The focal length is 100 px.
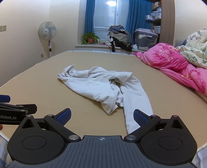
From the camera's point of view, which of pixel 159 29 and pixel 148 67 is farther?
pixel 159 29

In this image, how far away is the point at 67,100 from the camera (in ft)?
1.282

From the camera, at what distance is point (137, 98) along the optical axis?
427 mm

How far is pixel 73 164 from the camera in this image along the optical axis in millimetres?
37

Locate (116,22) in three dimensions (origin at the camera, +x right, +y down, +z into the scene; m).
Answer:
(0.379, -1.849, 2.332)

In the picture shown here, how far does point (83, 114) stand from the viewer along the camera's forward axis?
0.330 meters

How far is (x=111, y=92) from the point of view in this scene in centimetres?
39.3

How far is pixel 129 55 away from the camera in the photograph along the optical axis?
1479mm

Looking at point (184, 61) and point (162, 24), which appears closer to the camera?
point (184, 61)

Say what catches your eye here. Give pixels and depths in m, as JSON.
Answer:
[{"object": "white garment", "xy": [101, 85], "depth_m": 0.459}]

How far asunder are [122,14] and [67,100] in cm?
290.0

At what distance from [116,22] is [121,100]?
2737mm

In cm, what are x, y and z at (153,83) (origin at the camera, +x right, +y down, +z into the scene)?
(35.1, -2.8, 63.3)

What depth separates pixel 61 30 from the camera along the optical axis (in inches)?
72.10

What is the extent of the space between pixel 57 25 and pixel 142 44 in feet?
6.754

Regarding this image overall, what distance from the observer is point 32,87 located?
45.5 cm

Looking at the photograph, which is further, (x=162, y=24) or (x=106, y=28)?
(x=106, y=28)

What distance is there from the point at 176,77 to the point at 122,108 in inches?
28.67
